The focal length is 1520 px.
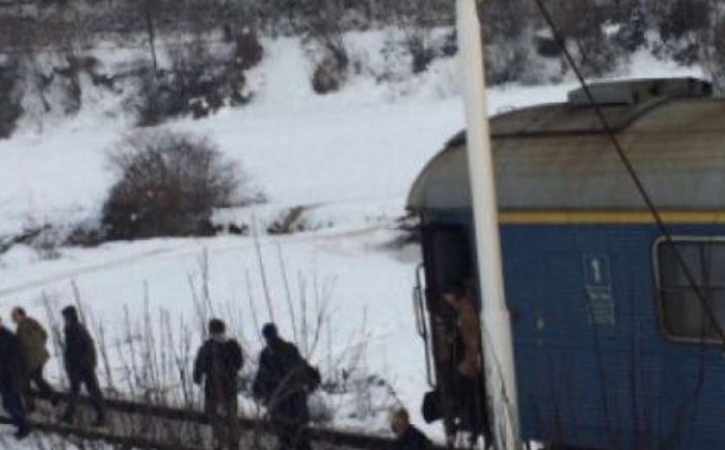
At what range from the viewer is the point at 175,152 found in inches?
1545

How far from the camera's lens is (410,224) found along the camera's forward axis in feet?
108

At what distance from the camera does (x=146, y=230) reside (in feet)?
124

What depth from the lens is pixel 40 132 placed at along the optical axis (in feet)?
207

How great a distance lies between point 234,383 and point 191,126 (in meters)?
44.6

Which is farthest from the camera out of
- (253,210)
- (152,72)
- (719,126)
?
(152,72)

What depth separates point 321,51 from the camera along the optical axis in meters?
61.8

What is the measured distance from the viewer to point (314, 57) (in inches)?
2426

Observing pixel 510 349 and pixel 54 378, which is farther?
pixel 54 378

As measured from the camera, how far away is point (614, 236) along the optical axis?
11843 millimetres

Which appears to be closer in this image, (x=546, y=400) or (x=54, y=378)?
(x=546, y=400)

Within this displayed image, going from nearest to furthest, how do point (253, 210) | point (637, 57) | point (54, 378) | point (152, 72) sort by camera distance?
point (54, 378) → point (253, 210) → point (637, 57) → point (152, 72)

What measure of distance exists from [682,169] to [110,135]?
47.7m

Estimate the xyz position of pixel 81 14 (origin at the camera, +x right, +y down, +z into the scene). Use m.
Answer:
(-14.01, -10.50, 77.11)

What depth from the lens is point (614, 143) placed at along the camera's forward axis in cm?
1155

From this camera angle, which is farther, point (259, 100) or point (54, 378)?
point (259, 100)

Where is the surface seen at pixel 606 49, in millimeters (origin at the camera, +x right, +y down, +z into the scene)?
(8321, -5974, 51843)

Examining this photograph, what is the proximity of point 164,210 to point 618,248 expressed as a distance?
2700 centimetres

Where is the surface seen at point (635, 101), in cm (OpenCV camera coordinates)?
(229, -103, 1271)

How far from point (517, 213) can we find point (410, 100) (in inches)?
1685

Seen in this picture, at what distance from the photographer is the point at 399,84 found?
187 ft

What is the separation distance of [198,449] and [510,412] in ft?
6.92

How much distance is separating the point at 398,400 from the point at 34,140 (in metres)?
46.1
